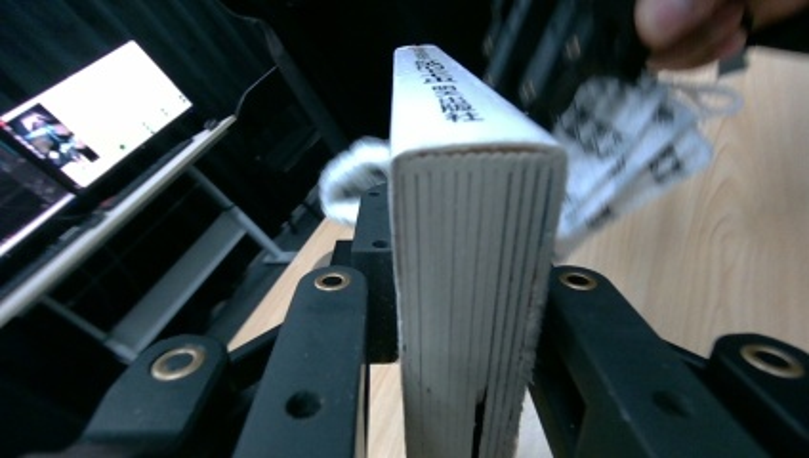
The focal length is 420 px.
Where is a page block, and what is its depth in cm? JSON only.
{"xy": [472, 237], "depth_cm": 5.7}
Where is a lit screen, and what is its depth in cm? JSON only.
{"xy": [84, 115], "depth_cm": 160.7}
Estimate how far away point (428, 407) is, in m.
0.073
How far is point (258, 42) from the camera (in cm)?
241.3
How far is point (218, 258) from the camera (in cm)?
199.3
